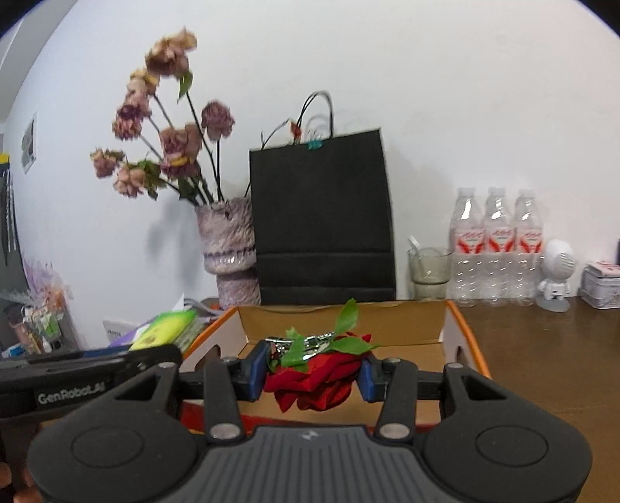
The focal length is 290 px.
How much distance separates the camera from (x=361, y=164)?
1.399 feet

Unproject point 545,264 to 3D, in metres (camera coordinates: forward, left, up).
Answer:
(0.413, -0.445, 0.027)

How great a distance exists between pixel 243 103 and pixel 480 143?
1.685 feet

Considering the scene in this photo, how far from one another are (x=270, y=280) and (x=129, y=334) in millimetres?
277

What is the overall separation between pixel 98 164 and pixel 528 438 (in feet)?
2.427

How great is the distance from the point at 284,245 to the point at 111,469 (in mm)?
492

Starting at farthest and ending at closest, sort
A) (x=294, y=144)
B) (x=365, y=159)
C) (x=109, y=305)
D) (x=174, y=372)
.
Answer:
(x=109, y=305), (x=294, y=144), (x=365, y=159), (x=174, y=372)

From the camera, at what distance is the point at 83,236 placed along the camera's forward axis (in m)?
0.954

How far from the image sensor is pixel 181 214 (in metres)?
0.726

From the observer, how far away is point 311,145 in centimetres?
46.1

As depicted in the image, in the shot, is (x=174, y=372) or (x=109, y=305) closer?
(x=174, y=372)

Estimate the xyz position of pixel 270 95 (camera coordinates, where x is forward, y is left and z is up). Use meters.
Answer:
(0.535, 0.088, 0.401)

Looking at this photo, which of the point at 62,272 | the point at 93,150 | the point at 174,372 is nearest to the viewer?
the point at 174,372

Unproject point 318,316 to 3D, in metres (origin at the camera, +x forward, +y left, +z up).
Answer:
(0.423, -0.011, -0.056)

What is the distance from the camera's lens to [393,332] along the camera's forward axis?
40.1 centimetres

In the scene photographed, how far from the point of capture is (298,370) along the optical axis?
4.68 inches

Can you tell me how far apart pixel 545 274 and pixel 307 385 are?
21.89 inches

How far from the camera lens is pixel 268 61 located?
50.7cm

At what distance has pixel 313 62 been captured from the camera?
0.481 metres

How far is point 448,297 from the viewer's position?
1.669 ft

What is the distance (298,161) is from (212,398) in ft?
1.537

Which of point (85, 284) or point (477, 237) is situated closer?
point (477, 237)

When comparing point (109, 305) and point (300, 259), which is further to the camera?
point (109, 305)
